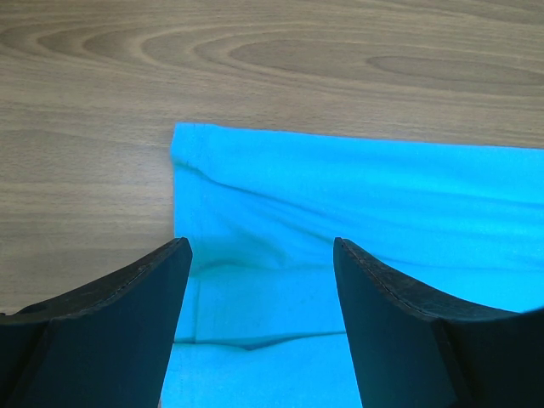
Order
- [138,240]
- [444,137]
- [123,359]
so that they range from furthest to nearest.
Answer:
[444,137]
[138,240]
[123,359]

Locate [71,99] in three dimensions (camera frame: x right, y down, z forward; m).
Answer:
(-0.129, -0.070, 0.210)

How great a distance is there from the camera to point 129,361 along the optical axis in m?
0.09

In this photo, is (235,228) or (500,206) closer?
(235,228)

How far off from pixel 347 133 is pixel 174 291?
0.527ft

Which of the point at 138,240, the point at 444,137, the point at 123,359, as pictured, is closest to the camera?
the point at 123,359

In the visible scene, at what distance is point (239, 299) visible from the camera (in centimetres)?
22.5

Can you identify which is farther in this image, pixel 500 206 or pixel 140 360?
pixel 500 206

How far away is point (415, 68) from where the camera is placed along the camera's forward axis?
23.7cm

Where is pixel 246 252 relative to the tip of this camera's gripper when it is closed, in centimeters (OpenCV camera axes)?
(-1.3, 1.3, 7.5)

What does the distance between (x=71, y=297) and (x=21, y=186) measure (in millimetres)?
170

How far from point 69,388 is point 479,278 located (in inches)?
10.35

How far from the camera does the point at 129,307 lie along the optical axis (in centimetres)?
9.0

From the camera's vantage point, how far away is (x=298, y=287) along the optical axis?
0.23m

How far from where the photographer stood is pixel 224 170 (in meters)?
0.22

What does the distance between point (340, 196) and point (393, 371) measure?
0.16 m

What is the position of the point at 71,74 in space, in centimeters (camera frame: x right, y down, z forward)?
(-12.9, -8.6, 21.0)

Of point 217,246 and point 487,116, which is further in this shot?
point 487,116

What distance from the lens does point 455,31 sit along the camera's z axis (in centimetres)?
23.9

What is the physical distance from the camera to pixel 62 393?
2.58 inches

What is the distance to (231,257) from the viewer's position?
22.3 centimetres

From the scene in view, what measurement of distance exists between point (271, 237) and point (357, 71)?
0.13 metres

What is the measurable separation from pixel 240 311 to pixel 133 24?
0.20 m

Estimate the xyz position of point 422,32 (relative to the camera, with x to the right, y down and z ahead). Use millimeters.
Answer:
(106, -127, 237)

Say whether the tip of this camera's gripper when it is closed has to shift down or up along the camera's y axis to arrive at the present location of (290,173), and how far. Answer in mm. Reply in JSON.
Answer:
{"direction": "up", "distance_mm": 40}

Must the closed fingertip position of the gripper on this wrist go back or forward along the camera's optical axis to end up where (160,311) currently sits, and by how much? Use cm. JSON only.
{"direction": "back", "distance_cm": 3.6}

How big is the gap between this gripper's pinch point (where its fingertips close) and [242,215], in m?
0.08
